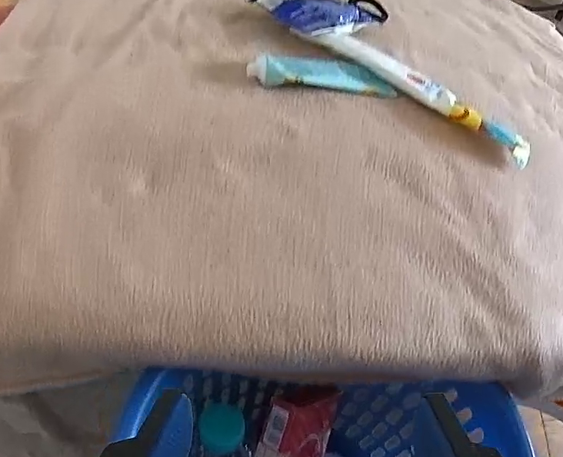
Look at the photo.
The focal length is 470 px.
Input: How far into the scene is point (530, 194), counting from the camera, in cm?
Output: Somewhere near 30.1 centimeters.
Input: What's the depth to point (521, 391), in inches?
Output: Its depth is about 10.3 inches.
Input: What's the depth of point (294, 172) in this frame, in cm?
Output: 26.2 centimeters from the camera.
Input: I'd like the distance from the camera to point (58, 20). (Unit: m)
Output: Maybe 0.319 meters.
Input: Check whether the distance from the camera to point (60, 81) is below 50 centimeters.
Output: Yes
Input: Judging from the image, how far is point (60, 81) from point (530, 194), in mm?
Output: About 324 millimeters.
